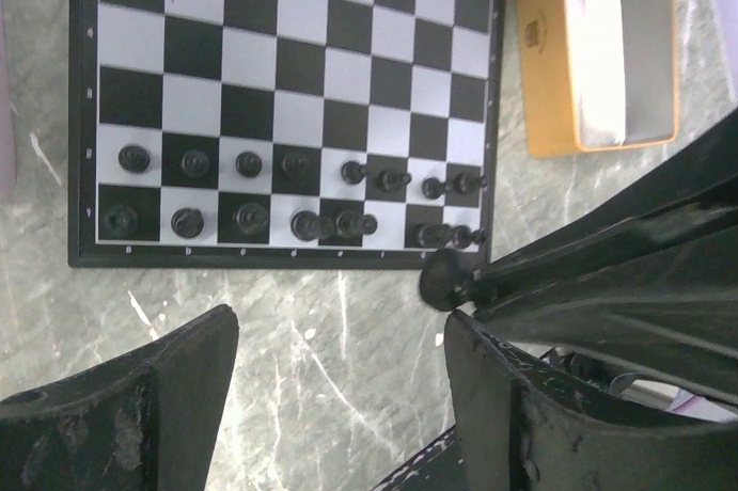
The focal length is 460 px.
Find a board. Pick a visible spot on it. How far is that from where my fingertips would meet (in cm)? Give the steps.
Where the fingertips would meet: at (338, 313), depth ≈ 14.9 cm
Board: at (272, 114), depth ≈ 28.1 cm
Forward = object depth - fingertip depth = 28.1 - 14.9 = 13.2 cm
Right of the fingertips ≈ -4.6 cm
Down from the fingertips ≈ -10.6 cm
Distance = √(forward² + right² + down²) = √(13.2² + (-4.6)² + (-10.6)²) = 17.5 cm
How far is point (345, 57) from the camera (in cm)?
29.6
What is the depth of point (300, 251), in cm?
29.6
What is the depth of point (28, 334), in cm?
25.5
